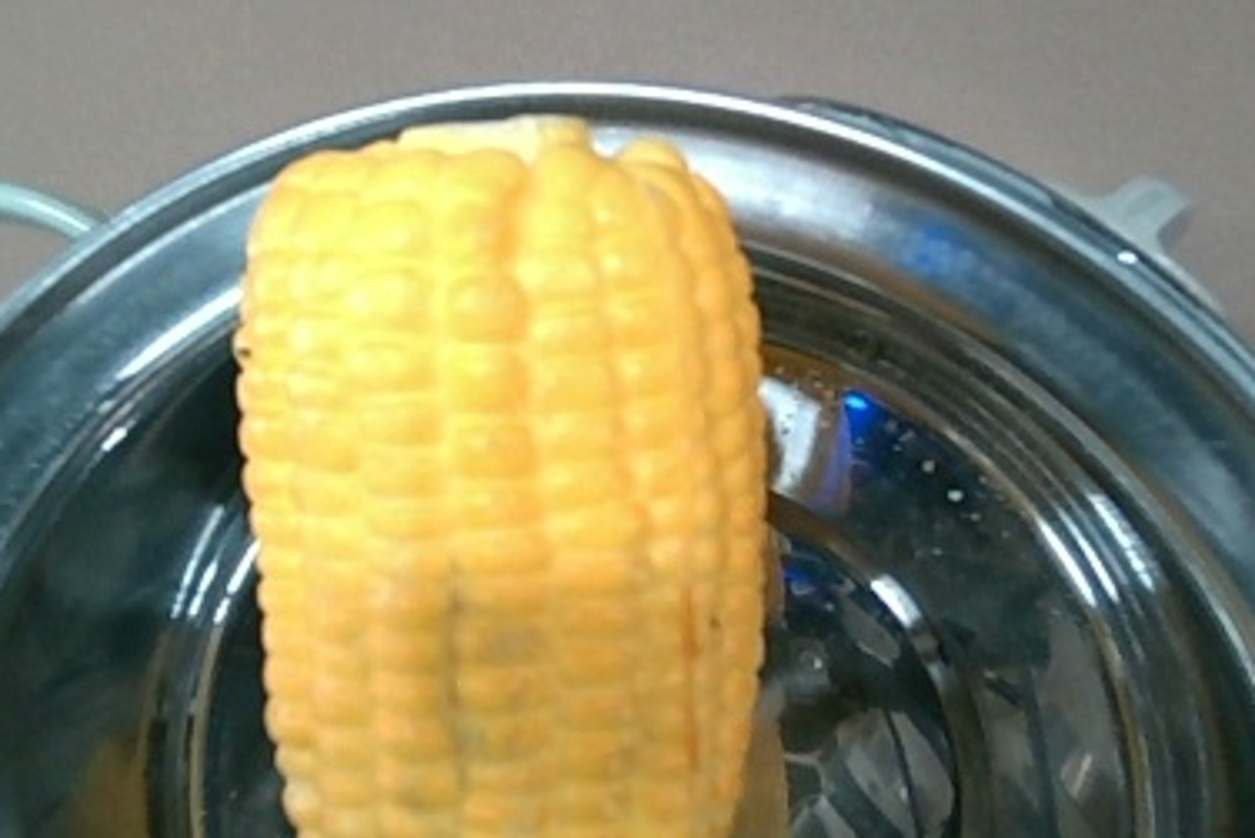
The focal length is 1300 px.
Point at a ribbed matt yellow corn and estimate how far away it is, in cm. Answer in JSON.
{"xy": [502, 422], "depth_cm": 10.6}
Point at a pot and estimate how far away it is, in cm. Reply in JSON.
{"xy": [1116, 706], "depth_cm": 18.8}
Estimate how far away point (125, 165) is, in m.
0.33
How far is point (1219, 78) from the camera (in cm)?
28.5
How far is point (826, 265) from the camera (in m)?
0.16
